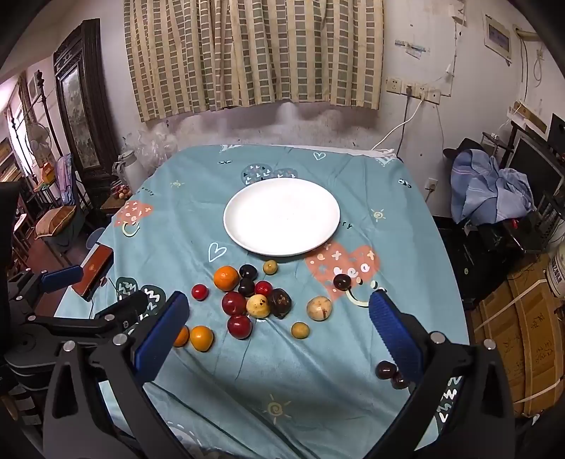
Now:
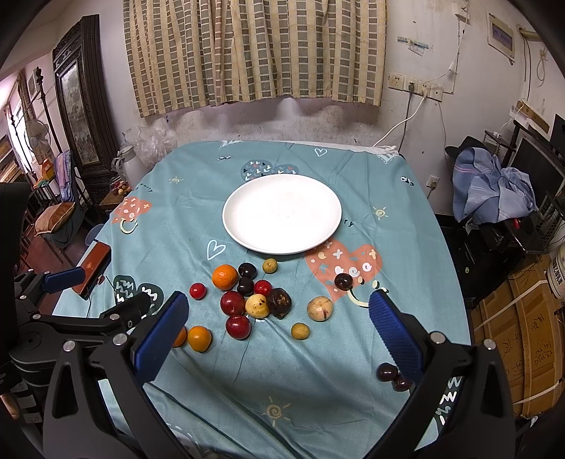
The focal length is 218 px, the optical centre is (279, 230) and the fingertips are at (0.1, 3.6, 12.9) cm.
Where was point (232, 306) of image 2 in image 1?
[233, 306]
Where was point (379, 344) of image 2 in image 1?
[378, 342]
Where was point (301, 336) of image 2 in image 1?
[301, 335]
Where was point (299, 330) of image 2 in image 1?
[299, 329]
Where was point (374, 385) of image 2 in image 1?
[373, 383]
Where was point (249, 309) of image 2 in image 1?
[250, 309]
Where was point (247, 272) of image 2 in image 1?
[248, 273]
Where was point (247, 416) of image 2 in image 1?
[249, 413]
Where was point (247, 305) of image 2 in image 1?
[248, 306]
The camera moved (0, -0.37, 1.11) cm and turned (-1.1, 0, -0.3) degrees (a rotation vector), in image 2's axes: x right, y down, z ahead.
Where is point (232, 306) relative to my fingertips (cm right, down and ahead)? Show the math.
Same point in image 1: (233, 306)
Lens distortion: small
With the camera's turn undone = (233, 306) rotated by (1.1, 0, 0.3) degrees = (233, 301)
Shift in y = 301 - 306 = -5 px, too small to triangulate
Estimated depth: about 31.9 cm
Right of the camera: about -7.4 cm
Down from the camera: about 11.8 cm
Offset = (right, down, depth) - fingertips = (-7.4, 11.8, 31.9) - (0.1, 3.6, 12.9) = (-7.5, 8.2, 19.0) cm
Between the fingers? no
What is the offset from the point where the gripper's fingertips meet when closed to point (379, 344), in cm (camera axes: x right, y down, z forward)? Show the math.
Same point in image 1: (378, 342)
Lens distortion: too large to triangulate
Estimated depth: about 28.0 cm
Right of the camera: about 15.6 cm
Down from the camera: about 17.7 cm
Offset = (right, down, depth) - fingertips = (15.6, 17.7, 28.0) - (0.1, 3.6, 12.9) = (15.5, 14.1, 15.1) cm
Between the fingers? no
